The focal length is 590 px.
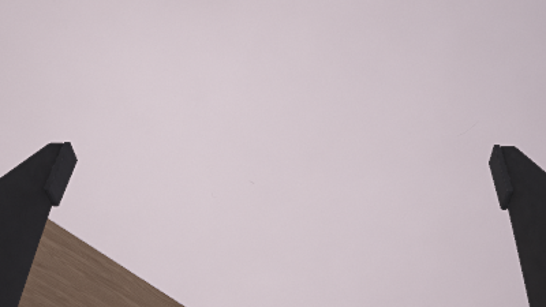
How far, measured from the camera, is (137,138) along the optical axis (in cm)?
33.0

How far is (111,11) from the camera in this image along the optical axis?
29.8cm

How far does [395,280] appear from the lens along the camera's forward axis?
402 millimetres

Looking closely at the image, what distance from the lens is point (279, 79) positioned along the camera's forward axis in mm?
326

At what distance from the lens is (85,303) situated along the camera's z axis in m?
1.451

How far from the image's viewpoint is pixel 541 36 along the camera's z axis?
337 millimetres

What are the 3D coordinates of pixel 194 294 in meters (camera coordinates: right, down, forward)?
(-0.049, 0.088, 0.381)

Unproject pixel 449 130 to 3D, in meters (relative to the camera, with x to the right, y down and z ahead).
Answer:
(0.108, -0.014, 0.356)

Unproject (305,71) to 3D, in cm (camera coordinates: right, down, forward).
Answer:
(1.8, -4.5, 32.6)

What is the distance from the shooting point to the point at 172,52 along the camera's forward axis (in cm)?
31.1

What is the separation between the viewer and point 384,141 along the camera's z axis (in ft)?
1.157

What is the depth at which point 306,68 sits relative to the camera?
325 mm
